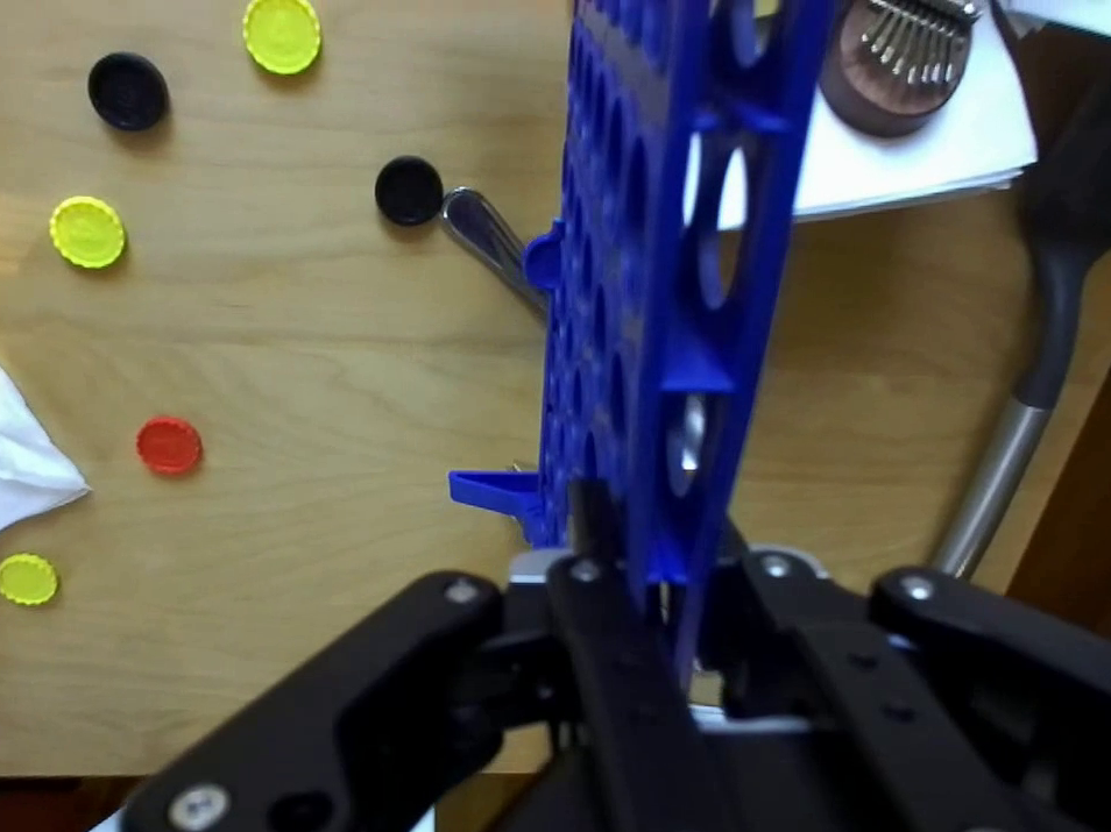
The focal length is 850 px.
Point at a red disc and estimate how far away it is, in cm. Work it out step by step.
Pixel: (169, 446)
Endpoints: (145, 423), (194, 472)
Span in pixels = √((194 − 145)² + (472 − 423)²) = 69 px
Actual span ≈ 3.5 cm
Distance from the camera = focal length × actual span / span in pixels = 850 × 3.5 / 69 = 43.1 cm
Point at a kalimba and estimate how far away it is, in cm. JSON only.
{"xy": [883, 82], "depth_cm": 32.6}
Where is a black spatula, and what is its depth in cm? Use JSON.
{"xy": [1058, 305], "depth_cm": 42.9}
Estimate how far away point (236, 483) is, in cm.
46.2
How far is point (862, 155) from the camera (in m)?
0.341
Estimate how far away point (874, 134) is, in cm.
34.2
